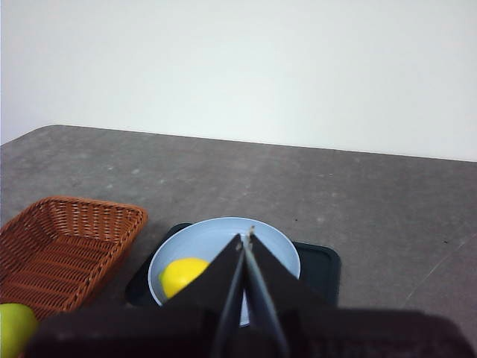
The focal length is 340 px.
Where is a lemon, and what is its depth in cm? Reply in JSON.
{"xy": [184, 270], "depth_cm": 39.5}
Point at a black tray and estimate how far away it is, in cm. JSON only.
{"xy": [320, 261], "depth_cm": 48.1}
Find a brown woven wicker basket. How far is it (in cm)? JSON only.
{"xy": [65, 244], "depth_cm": 52.5}
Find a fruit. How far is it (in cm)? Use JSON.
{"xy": [19, 324], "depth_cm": 34.2}
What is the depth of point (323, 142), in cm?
79.8
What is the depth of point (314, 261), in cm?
48.1
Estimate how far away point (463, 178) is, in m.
0.66
